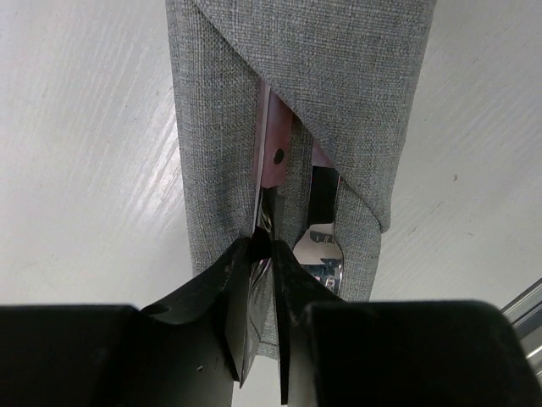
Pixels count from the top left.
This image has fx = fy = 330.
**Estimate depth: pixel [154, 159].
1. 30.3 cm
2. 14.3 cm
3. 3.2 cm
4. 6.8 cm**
2

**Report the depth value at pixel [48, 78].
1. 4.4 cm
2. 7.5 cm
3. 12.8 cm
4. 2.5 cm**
3

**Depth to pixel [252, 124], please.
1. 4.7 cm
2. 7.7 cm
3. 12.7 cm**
3

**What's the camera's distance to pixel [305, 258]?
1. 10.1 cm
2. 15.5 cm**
2

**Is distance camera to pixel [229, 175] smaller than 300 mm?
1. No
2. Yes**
2

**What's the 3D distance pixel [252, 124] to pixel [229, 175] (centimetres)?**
2.3 cm

